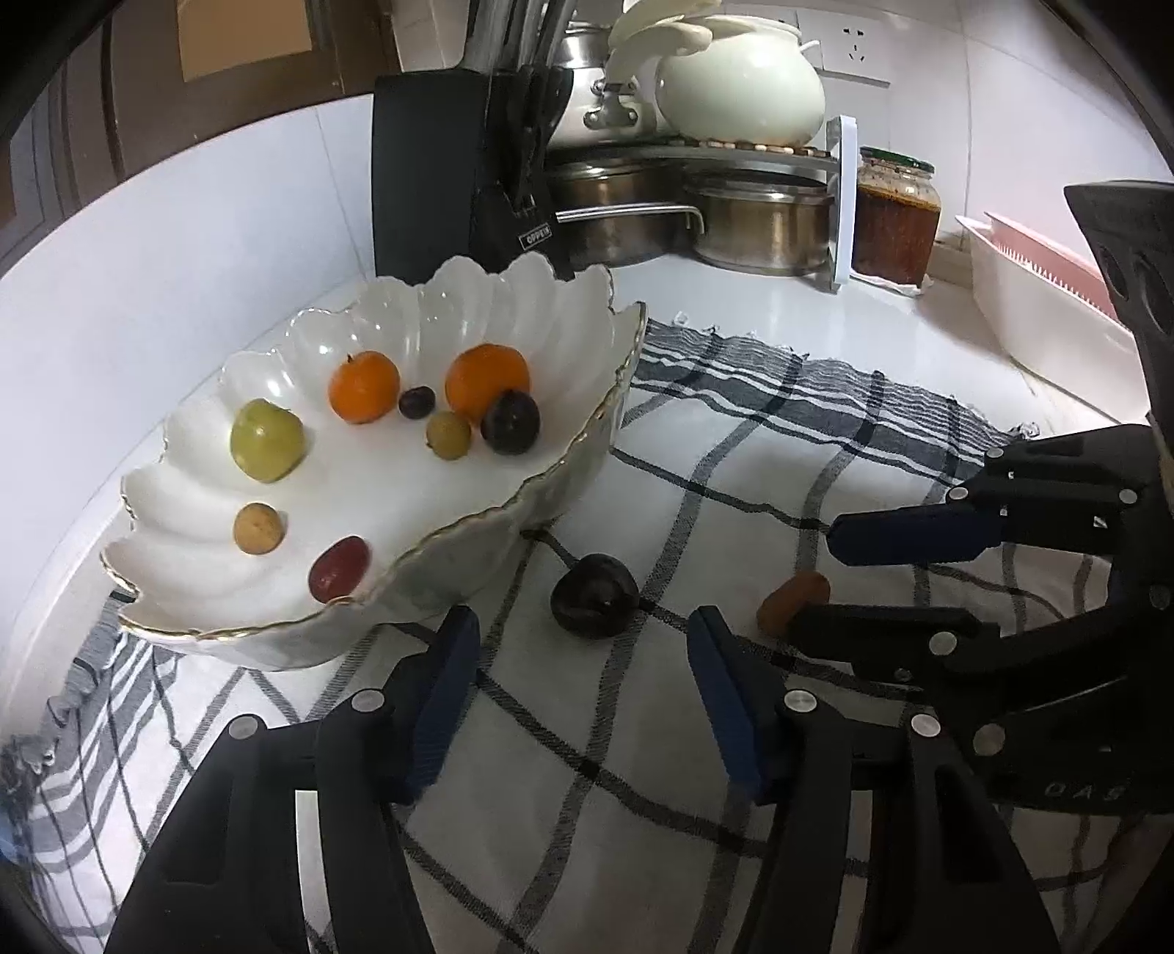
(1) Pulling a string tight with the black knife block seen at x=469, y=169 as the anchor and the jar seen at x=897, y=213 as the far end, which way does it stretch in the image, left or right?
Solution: Right
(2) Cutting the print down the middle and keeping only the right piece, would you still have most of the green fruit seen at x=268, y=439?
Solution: No
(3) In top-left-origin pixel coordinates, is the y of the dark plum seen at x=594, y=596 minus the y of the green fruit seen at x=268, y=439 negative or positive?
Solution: Positive
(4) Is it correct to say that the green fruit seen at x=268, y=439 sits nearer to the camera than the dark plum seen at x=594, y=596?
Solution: No
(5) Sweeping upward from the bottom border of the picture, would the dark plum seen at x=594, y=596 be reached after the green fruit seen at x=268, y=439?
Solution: No
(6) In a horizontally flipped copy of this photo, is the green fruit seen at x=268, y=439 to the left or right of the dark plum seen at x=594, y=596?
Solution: Right
